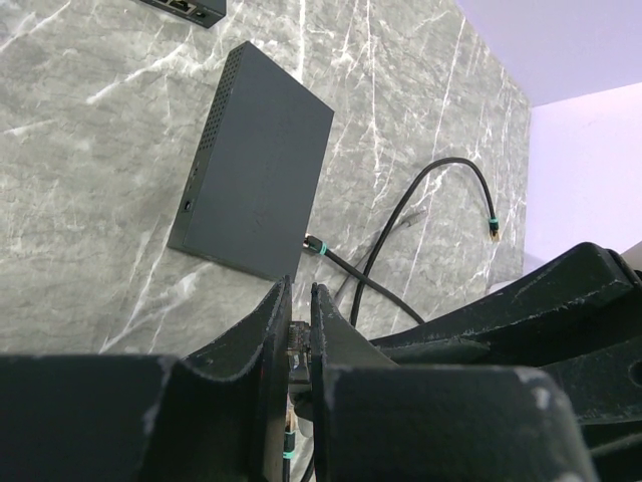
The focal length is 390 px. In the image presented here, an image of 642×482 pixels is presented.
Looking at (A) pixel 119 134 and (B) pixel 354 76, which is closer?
(A) pixel 119 134

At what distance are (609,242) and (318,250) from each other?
0.653 m

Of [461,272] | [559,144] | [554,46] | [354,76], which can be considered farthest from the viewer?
[559,144]

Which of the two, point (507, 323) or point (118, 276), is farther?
point (118, 276)

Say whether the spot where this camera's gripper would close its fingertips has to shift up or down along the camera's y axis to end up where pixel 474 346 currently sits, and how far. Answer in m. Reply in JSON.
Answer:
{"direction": "down", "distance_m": 0.021}

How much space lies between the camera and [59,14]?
223mm

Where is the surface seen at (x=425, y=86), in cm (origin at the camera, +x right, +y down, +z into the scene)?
(13.9, -20.5, 51.3)

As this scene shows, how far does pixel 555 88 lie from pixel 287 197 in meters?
0.728

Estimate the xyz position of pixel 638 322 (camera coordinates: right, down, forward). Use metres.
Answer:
(0.104, 0.026, 0.127)

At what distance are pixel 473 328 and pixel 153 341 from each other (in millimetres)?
208

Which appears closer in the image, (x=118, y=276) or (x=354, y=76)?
(x=118, y=276)

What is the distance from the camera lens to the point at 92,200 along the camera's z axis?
0.236 metres

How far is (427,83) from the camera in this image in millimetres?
517

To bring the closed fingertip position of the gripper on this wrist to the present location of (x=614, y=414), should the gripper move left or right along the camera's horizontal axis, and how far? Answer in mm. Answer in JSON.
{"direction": "right", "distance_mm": 89}

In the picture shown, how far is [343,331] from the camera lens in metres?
0.095

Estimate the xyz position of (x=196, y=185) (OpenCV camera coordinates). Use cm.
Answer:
(-8.3, -3.9, 26.5)

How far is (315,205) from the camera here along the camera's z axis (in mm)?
370

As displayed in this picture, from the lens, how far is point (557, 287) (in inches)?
5.48

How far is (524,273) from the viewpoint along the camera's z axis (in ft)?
2.636

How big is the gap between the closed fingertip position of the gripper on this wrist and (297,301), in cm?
20.7

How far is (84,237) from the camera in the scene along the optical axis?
233 mm

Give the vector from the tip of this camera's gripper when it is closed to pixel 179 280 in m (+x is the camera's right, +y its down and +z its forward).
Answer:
(-0.093, 0.008, 0.126)

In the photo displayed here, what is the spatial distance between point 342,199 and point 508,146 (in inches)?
18.98

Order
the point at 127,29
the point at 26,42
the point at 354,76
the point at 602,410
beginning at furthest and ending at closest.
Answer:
the point at 354,76 > the point at 127,29 > the point at 26,42 > the point at 602,410

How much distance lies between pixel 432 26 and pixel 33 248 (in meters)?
0.532

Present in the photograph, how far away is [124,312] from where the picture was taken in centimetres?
24.9

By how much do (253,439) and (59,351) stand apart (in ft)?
0.713
